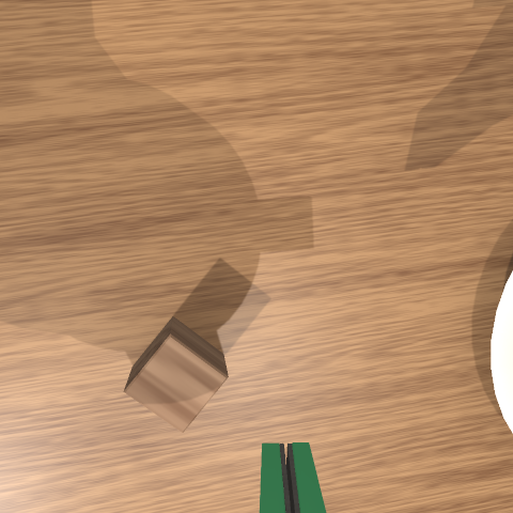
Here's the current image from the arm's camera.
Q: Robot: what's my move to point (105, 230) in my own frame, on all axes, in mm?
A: left by 69; up by 21; forward by 102
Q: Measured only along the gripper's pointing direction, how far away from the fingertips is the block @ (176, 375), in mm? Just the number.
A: 59
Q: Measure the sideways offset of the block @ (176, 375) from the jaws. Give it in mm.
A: left by 36
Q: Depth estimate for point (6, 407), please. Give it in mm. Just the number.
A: 203
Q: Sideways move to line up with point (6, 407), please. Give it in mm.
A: left by 113
